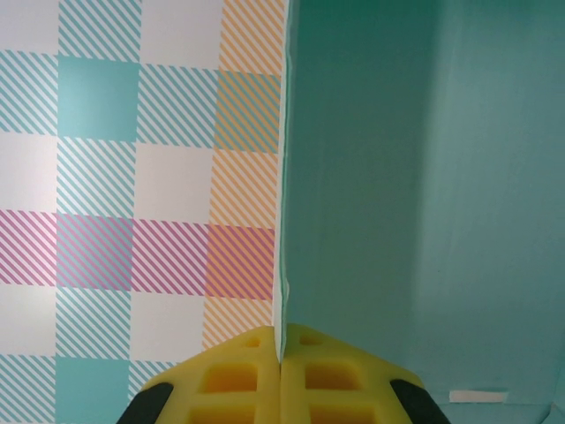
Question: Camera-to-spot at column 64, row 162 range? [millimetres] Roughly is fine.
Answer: 393 millimeters.

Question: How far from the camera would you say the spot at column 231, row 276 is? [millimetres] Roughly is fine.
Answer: 415 millimeters.

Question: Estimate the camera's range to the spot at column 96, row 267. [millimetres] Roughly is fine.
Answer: 408 millimeters.

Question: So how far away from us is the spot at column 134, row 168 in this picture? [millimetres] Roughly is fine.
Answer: 397 millimeters.

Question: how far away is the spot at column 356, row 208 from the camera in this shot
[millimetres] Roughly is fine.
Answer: 223 millimeters.

